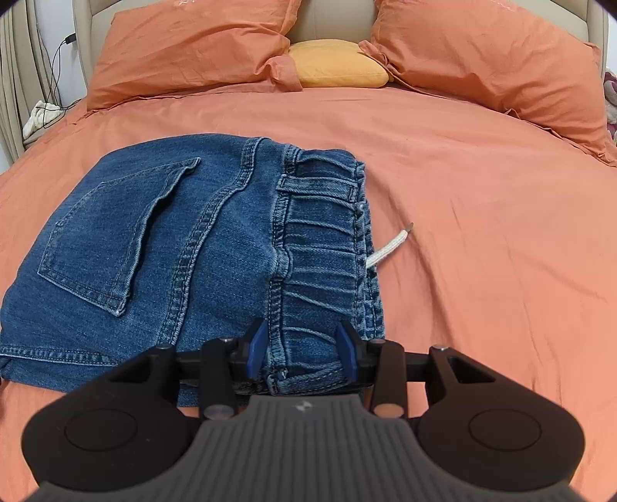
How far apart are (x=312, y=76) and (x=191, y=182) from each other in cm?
41.0

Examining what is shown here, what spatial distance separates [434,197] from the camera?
0.852 feet

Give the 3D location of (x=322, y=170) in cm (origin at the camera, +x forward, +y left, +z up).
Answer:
(21.7, -1.1, 7.4)

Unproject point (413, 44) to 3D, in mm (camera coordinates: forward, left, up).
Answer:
(421, -211, 437)

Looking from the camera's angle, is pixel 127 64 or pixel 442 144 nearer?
pixel 442 144

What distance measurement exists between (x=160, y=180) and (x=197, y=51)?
1.545 feet

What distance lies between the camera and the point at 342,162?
0.22 m

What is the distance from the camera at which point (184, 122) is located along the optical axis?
0.42m

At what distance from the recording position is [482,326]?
178mm

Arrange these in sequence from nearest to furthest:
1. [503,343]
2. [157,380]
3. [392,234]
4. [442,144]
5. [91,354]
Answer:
[157,380], [91,354], [503,343], [392,234], [442,144]

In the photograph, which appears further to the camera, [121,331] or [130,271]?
[130,271]

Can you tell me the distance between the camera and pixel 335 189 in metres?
0.21

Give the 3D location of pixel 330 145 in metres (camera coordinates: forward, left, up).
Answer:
(0.324, -0.027, 0.143)

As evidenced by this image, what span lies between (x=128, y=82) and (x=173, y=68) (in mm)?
150

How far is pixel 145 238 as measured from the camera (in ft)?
0.62

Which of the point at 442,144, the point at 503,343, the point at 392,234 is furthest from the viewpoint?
the point at 442,144

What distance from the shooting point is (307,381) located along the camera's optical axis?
4.84 inches

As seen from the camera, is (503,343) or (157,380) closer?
(157,380)

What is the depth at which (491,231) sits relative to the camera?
0.23 metres

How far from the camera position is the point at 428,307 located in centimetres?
19.1

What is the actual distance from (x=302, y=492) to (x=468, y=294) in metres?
0.20

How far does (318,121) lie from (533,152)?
35.4cm

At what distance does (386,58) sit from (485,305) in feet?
1.77
